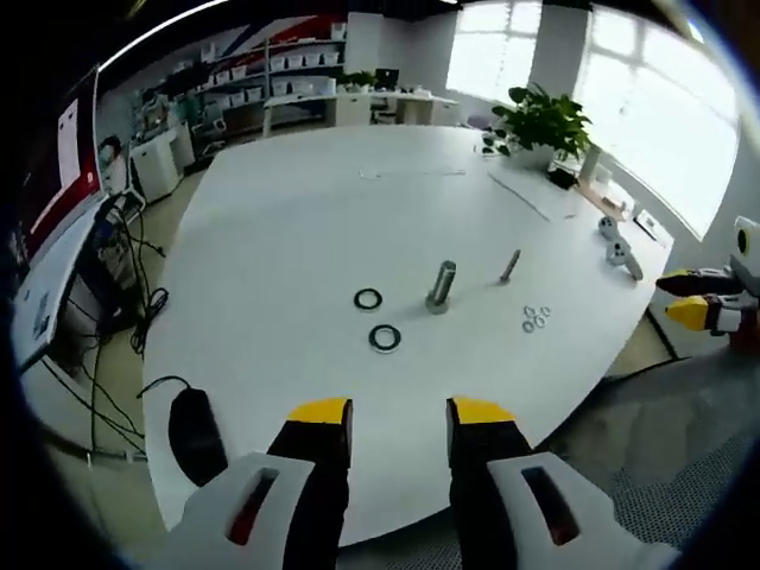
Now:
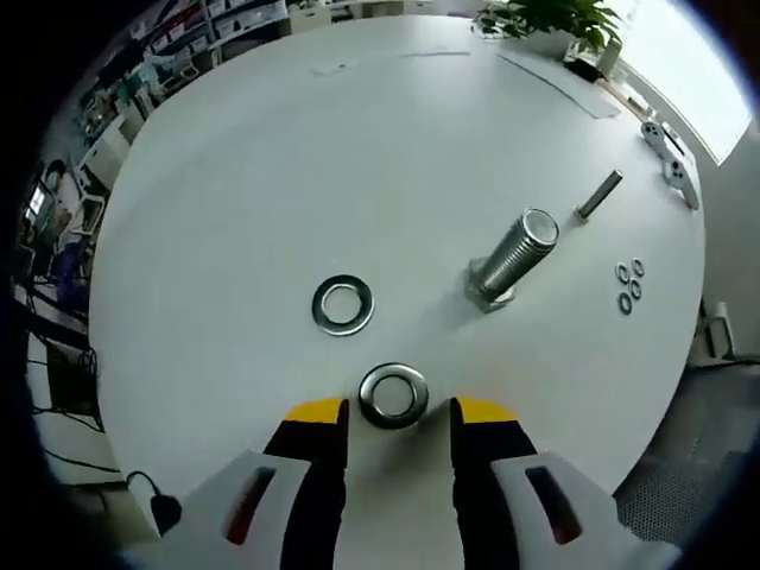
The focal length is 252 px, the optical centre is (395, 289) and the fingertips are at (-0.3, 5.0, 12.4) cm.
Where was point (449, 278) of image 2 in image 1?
[421, 296]
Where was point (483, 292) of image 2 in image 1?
[433, 302]
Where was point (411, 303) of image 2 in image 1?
[399, 304]
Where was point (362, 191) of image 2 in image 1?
[384, 255]
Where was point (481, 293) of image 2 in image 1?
[432, 303]
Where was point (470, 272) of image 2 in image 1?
[429, 294]
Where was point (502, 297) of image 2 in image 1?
[443, 306]
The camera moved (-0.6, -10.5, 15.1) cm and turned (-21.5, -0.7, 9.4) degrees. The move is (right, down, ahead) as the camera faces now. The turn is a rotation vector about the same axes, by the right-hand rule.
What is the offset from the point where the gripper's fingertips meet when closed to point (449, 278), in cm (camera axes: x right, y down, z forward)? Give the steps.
In image 1: (421, 296)
Lens distortion: small
With the camera's turn undone = (421, 296) rotated by (21.5, 0.7, -9.4) degrees = (419, 193)
Disparity in y = 193 - 278 = -85 px
Pixels from centre = 193 - 289 = -96 px
Depth = (focal length * move down - pixels from centre * move ahead) / disparity = (252 * (-10.5) - (-96) * 15.1) / (-85) = (-2646 - (-1449.6)) / (-85) = -1196.4 / (-85) = 14.1 cm
Right of the camera = (x - centre x) * depth / focal length = (449 - 395) * 14.1 / 252 = 3.0 cm
Down from the camera = (y - centre y) * depth / focal length = (278 - 289) * 14.1 / 252 = -0.6 cm
From the fingertips = (right, down, depth) - fingertips = (3.0, -0.6, 14.1) - (-0.3, 5.0, 12.4) = (3.3, -5.6, 1.7) cm
Between the fingers? no
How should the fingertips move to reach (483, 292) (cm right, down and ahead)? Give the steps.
In image 1: (433, 302)
Lens distortion: small
With the camera's turn undone = (433, 302) rotated by (21.5, 0.7, -9.4) degrees = (432, 198)
Disparity in y = 198 - 292 = -94 px
Pixels from centre = 198 - 289 = -91 px
Depth = (focal length * move down - pixels from centre * move ahead) / disparity = (252 * (-10.5) - (-91) * 15.1) / (-94) = (-2646 - (-1374.1)) / (-94) = -1271.9 / (-94) = 13.5 cm
Right of the camera ~ 5.0 cm
Down from the camera ~ 0.2 cm
From the fingertips = (right, down, depth) - fingertips = (5.0, 0.2, 13.5) - (-0.3, 5.0, 12.4) = (5.3, -4.8, 1.1) cm
Between the fingers? no
